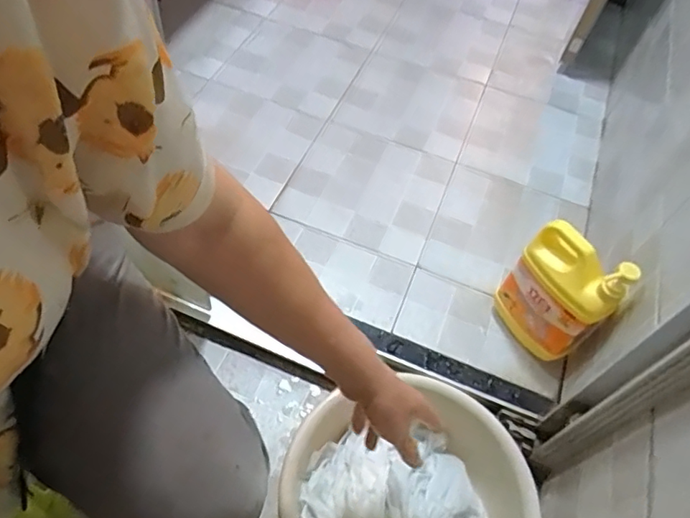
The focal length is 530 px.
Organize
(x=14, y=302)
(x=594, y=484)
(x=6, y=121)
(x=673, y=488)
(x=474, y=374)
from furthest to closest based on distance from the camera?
(x=474, y=374)
(x=594, y=484)
(x=673, y=488)
(x=14, y=302)
(x=6, y=121)

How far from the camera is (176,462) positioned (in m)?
0.35

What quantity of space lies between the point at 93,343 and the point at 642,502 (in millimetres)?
553

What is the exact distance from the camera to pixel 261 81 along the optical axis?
1.28 metres

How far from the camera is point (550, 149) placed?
125.5 centimetres

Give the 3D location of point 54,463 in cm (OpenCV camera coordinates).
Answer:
(-21.7, 15.2, 38.3)

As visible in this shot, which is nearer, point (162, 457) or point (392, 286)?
point (162, 457)

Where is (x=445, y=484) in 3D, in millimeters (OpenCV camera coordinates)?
(140, 316, 751)

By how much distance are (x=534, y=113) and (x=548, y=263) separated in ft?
2.15

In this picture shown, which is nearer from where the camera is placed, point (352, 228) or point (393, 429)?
point (393, 429)

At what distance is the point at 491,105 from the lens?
1.31m

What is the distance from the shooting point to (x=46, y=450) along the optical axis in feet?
1.26

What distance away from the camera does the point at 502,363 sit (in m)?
0.89

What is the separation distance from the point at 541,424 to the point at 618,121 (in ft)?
2.68

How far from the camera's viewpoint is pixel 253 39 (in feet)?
4.48

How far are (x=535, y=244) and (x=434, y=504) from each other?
15.76 inches

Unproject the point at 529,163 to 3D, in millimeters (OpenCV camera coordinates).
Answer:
(404, -210, 1192)

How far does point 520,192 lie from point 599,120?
1.221 ft

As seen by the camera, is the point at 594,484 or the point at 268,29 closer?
the point at 594,484

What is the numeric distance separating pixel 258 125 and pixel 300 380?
615 millimetres

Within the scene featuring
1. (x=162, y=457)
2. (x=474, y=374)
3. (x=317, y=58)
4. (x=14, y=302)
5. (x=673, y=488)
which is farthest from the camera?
(x=317, y=58)

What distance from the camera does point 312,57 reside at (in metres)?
1.31

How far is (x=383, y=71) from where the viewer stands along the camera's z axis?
1412 millimetres
